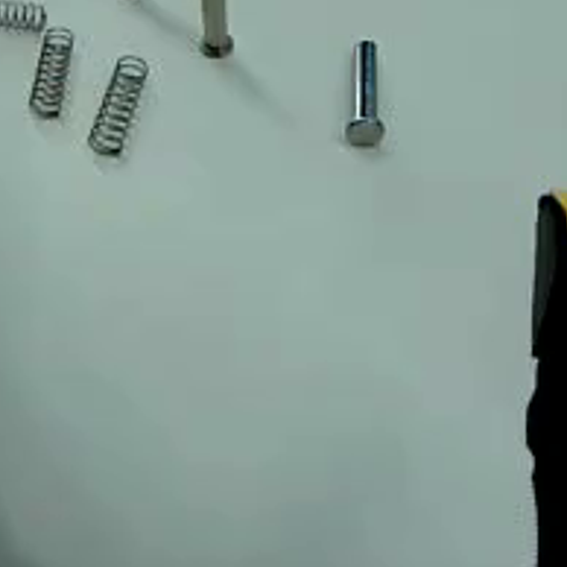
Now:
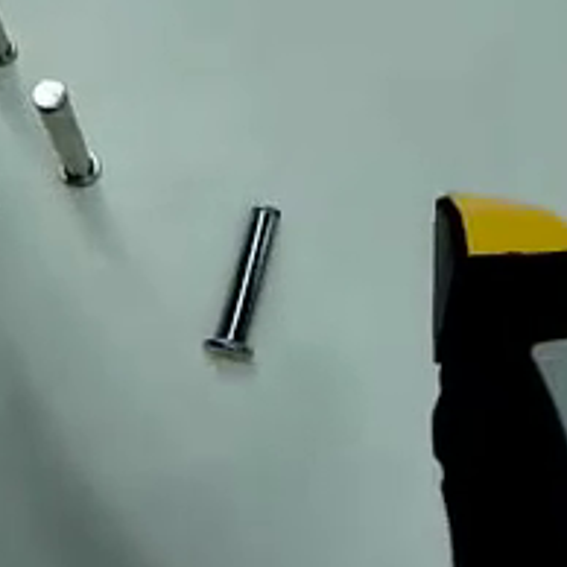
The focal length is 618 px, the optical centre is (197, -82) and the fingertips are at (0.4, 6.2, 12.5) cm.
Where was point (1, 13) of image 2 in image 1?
out of view
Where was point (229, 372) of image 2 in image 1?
[361, 156]
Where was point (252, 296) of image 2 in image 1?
[368, 97]
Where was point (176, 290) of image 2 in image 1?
[308, 114]
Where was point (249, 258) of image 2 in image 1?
[361, 74]
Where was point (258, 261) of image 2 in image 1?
[368, 75]
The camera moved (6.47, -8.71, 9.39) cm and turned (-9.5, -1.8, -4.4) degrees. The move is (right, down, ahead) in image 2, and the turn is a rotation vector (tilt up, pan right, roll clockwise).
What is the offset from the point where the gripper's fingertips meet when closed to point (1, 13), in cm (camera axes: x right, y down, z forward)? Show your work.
Same point in image 1: out of view, so can't triangulate
Estimated depth ~ 29.9 cm
Right of the camera ~ -9.9 cm
Down from the camera ~ 4.8 cm
Offset = (right, down, depth) - fingertips = (-9.9, 4.8, 29.9) - (0.4, 6.2, 12.5) = (-10.3, -1.4, 17.4) cm
Between the fingers? no
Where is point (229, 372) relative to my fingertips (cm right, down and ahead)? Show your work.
Same point in image 1: (361, 156)
Lens distortion: too large to triangulate
Estimated depth ~ 16.9 cm
Right of the camera ~ 1.1 cm
Down from the camera ~ 15.5 cm
Offset = (right, down, depth) - fingertips = (1.1, 15.5, 16.9) - (0.4, 6.2, 12.5) = (0.7, 9.3, 4.4) cm
Between the fingers? no
